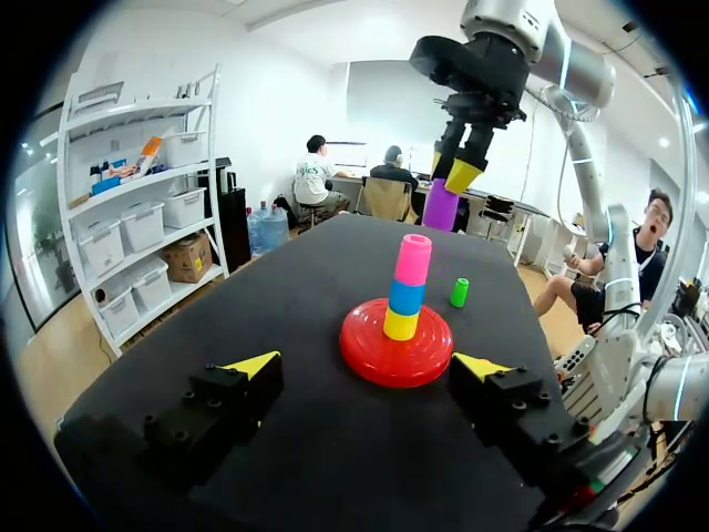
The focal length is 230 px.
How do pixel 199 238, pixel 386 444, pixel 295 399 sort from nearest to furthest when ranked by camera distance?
1. pixel 386 444
2. pixel 295 399
3. pixel 199 238

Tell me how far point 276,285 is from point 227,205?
1.496 meters

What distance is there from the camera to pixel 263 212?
6.659 feet

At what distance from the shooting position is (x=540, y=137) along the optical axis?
2.161 metres

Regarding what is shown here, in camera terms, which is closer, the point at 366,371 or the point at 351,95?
the point at 366,371

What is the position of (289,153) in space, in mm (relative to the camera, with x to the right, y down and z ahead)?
(-920, -1431, 2488)

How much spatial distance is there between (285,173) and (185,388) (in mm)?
2776

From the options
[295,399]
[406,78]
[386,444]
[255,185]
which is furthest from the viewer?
[406,78]

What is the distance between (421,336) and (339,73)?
3.824m

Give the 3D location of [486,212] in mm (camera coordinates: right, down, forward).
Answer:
(1286, -620, 2179)

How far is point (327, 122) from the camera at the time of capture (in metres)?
2.953

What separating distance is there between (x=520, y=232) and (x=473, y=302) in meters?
2.700

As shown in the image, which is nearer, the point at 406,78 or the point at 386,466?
the point at 386,466

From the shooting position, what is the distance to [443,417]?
22.9 centimetres

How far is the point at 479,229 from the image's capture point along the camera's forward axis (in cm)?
256.8

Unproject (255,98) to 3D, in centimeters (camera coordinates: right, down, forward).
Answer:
(-110.5, -173.9, 167.7)

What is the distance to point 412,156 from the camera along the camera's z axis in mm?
2894

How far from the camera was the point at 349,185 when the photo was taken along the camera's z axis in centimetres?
245.3

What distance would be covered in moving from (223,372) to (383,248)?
2.037 ft

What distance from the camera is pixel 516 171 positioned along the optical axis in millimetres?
2492

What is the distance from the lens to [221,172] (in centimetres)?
143.8

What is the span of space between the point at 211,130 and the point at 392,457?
1724mm

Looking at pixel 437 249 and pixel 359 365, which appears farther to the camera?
pixel 437 249
